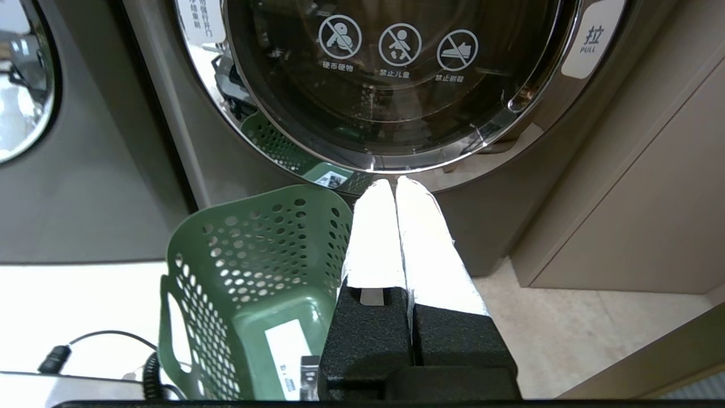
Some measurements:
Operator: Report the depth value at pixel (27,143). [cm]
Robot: Around 55.0cm.
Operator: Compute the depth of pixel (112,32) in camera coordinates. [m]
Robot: Around 0.472m.
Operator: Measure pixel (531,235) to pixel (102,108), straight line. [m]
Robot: Around 0.816m.
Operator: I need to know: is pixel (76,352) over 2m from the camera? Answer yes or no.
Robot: No.
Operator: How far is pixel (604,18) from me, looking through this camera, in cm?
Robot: Around 42.5cm.
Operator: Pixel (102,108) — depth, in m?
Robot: Around 0.527m.
